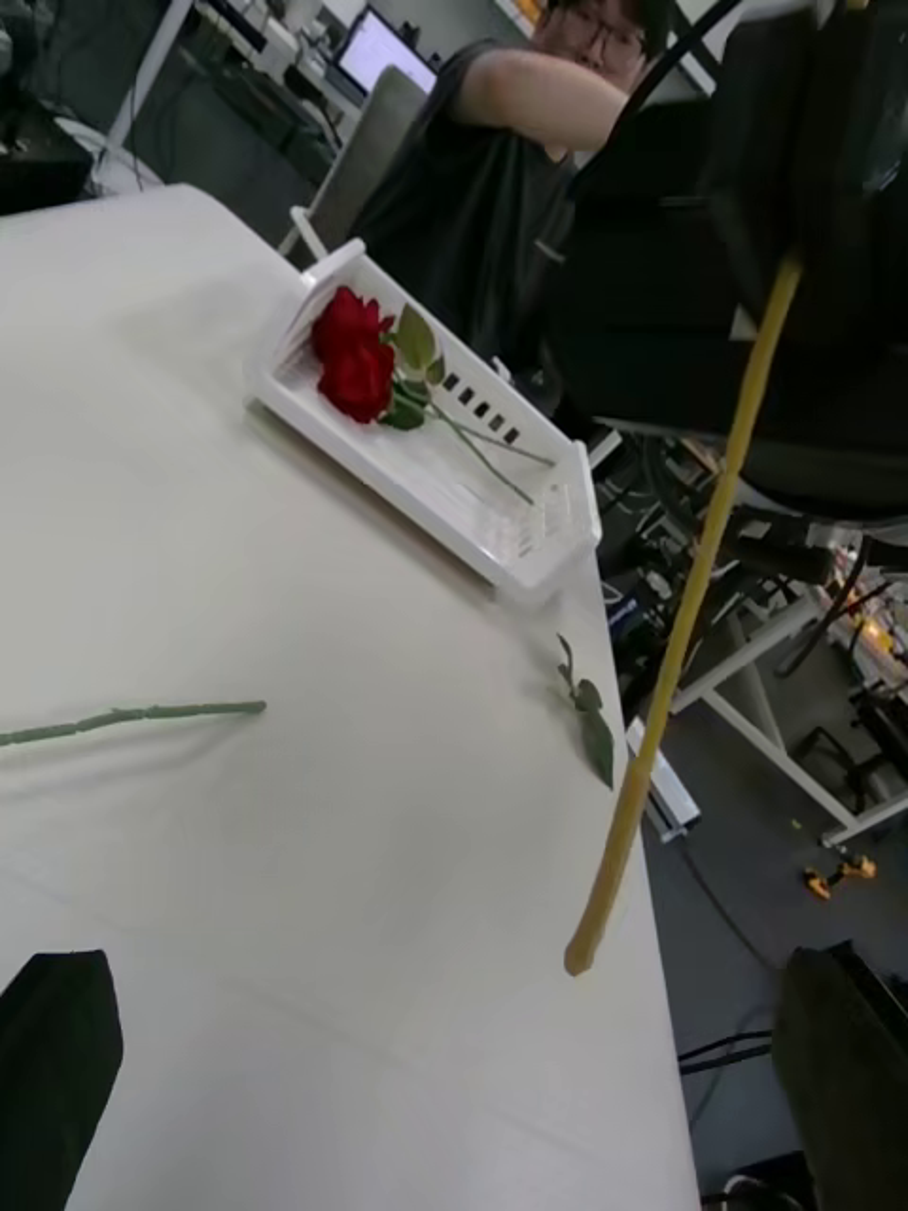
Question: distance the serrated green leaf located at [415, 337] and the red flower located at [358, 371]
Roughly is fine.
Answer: About 6 inches, straight-line.

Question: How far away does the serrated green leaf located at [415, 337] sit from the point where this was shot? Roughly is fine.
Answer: I'd say 33 inches.

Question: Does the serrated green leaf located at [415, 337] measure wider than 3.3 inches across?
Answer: no

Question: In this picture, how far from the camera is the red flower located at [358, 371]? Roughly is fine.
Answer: 29 inches, roughly.

